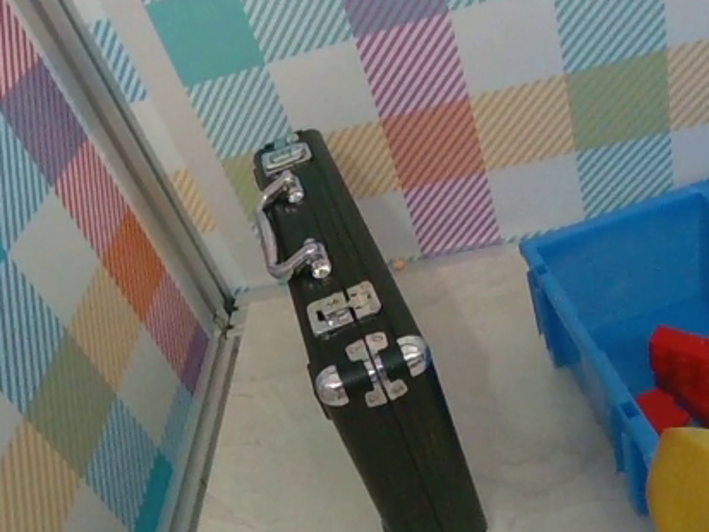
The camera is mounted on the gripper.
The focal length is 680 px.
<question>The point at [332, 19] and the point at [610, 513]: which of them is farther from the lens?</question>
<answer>the point at [332, 19]</answer>
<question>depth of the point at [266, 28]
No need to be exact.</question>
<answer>~600 mm</answer>
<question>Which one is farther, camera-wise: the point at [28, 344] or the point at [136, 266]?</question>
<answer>the point at [136, 266]</answer>
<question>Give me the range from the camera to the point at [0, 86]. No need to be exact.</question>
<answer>~519 mm</answer>
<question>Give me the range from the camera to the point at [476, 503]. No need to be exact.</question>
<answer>~460 mm</answer>
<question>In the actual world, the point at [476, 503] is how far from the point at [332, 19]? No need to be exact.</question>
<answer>~411 mm</answer>
